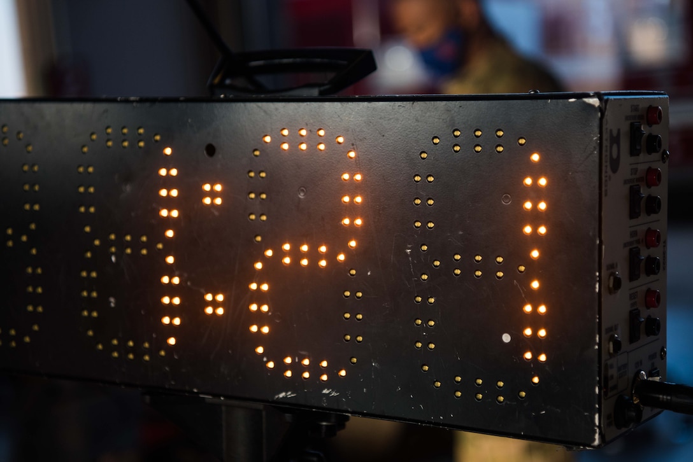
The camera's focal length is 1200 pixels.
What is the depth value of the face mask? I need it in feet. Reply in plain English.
Looks like 9.8 ft.

